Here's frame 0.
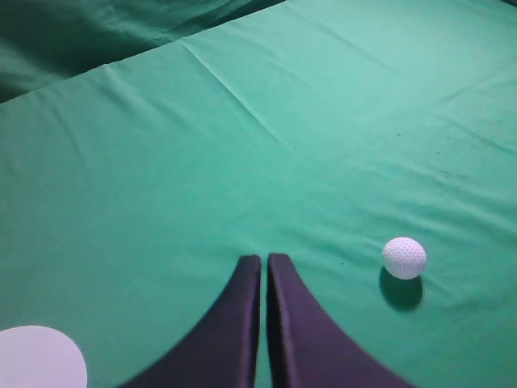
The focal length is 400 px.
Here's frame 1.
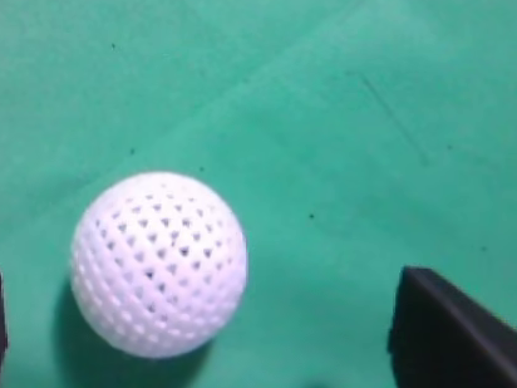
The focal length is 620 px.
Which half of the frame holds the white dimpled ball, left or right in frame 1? left
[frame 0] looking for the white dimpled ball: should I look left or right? right
